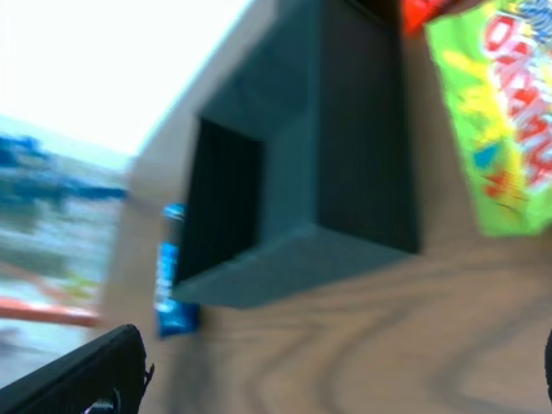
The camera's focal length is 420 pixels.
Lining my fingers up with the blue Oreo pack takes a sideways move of 18 cm to the left.
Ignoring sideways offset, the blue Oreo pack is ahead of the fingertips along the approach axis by 28 cm.
